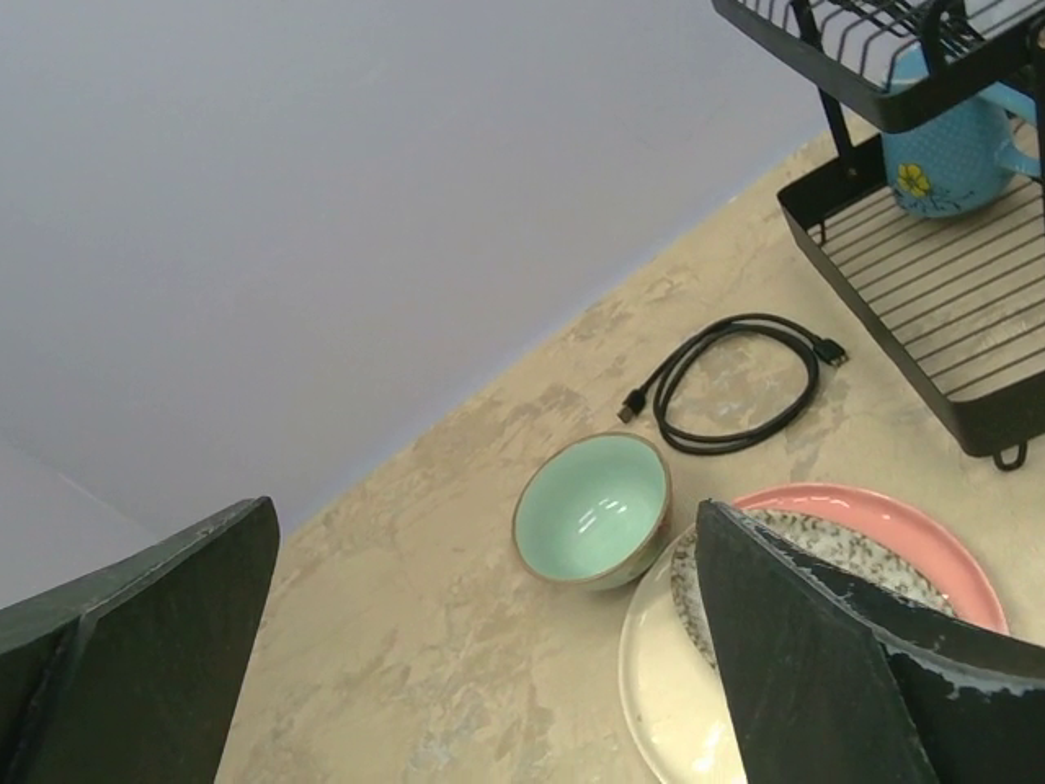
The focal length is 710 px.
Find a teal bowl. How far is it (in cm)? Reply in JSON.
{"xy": [598, 494], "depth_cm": 51.2}
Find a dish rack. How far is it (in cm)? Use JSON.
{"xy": [1026, 301], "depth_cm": 44.9}
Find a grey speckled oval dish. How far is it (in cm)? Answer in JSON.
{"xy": [828, 539], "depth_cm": 41.3}
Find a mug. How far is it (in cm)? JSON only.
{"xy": [954, 162], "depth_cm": 48.9}
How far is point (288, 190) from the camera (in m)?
0.63
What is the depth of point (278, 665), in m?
0.64
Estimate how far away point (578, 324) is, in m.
0.73
